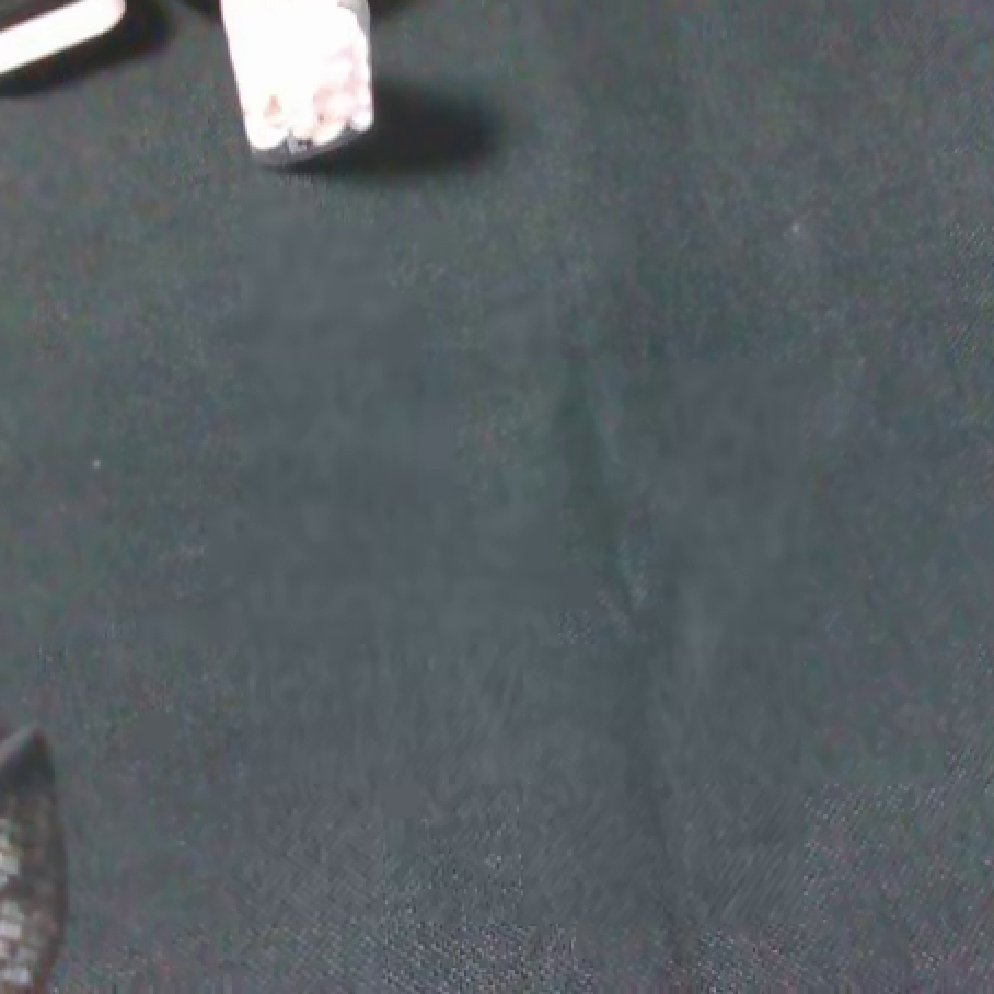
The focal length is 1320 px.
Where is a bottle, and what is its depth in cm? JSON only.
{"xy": [296, 18], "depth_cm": 35.9}
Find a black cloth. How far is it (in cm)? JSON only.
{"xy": [579, 539], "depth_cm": 36.7}
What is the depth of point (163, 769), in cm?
33.8
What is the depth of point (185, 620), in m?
0.35
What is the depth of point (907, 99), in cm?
43.1
